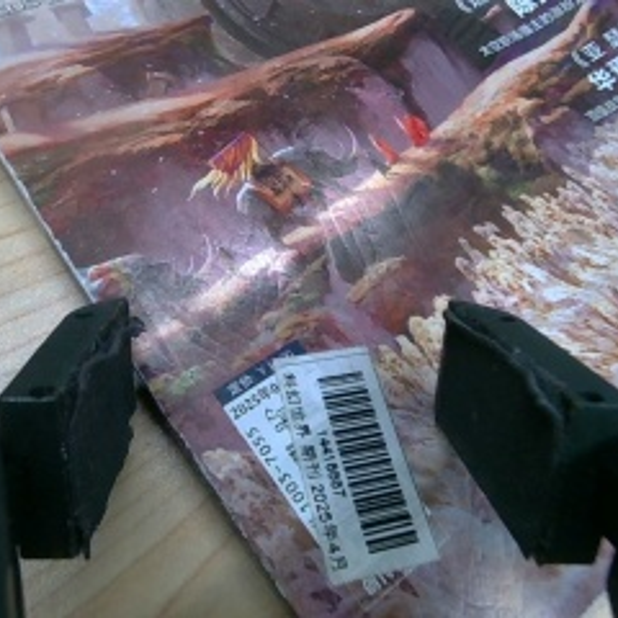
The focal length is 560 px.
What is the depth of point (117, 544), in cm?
9.5
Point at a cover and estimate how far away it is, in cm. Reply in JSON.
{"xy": [305, 166], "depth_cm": 13.6}
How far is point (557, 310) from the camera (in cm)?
12.5
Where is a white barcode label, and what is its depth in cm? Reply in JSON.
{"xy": [369, 521], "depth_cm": 10.1}
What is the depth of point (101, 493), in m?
0.077
